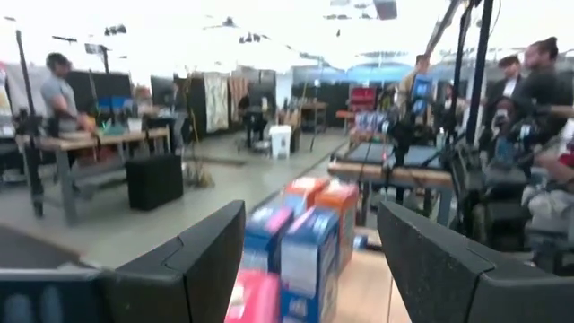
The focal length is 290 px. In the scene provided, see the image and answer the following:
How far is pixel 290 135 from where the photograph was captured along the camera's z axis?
595.5cm

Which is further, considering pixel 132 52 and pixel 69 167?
pixel 132 52

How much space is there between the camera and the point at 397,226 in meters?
0.090

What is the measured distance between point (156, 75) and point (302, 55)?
2.619m

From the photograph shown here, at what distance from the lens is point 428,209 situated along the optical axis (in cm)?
294.5

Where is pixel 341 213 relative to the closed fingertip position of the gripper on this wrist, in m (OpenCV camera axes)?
(0.060, 0.048, 0.283)

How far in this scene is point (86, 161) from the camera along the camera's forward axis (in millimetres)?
3093

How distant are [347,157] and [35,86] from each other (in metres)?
3.348

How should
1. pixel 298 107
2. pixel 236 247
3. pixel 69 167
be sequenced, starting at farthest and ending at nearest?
pixel 298 107 > pixel 69 167 > pixel 236 247

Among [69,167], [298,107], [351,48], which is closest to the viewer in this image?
[69,167]

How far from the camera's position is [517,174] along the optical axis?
50.9 cm

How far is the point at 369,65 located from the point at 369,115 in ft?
11.561

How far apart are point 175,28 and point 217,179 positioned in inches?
103.09

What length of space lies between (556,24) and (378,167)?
147.74 inches

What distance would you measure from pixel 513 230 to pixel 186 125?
5.010 m

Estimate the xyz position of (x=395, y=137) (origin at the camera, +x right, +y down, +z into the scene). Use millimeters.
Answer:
(678, -168, 1854)

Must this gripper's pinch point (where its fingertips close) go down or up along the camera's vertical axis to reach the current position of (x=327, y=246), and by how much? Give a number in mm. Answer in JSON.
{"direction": "down", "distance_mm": 64}

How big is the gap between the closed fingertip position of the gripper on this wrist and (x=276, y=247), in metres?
0.195

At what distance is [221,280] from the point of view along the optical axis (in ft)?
0.259

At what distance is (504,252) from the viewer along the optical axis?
0.472m

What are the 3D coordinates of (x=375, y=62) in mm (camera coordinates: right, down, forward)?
(1564, -1840, 5243)

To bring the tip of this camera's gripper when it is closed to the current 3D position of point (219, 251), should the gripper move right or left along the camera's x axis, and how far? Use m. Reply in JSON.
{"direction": "left", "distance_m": 0.029}

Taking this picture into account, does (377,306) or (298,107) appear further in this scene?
(298,107)

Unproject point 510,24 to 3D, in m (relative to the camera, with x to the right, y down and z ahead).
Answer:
(2.941, -1.846, 3.809)

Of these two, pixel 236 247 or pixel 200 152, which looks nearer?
pixel 236 247

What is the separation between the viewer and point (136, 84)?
14.211 ft

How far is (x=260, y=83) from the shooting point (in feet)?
19.165
